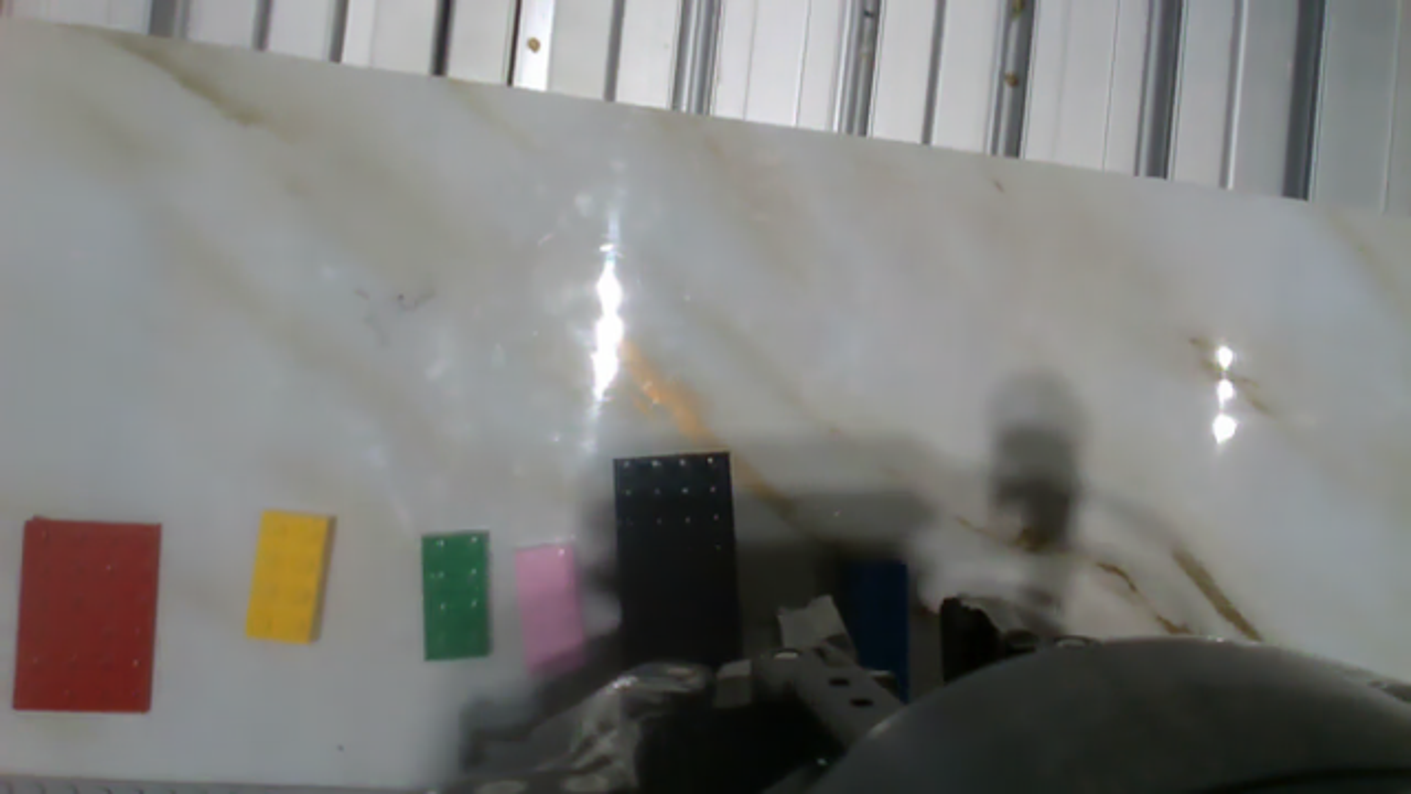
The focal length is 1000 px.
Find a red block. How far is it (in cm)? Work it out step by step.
Pixel: (91, 561)
Opposite edges: (81, 710), (92, 523)
Size in pixels = sqrt((92 - 81)**2 + (710 - 523)**2) = 187 px
Physical size ~ 4.7 cm
Depth = focal length * physical size / size in pixels = 1000 * 4.7 / 187 = 25.1 cm
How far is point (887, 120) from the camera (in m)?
0.283
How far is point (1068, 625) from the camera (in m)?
0.286
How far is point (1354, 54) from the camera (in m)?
0.299
